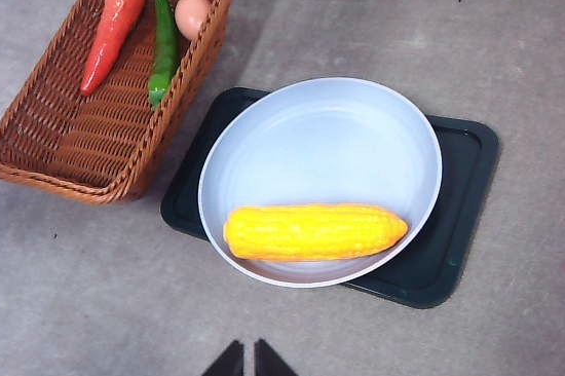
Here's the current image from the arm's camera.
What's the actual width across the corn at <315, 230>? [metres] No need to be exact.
0.04 m.

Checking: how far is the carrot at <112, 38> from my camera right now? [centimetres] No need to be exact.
51 cm.

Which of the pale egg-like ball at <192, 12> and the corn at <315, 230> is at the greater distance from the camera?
The pale egg-like ball.

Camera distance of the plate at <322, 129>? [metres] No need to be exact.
0.42 m.

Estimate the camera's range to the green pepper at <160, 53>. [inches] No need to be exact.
19 in.

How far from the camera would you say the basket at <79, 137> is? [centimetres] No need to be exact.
51 cm.

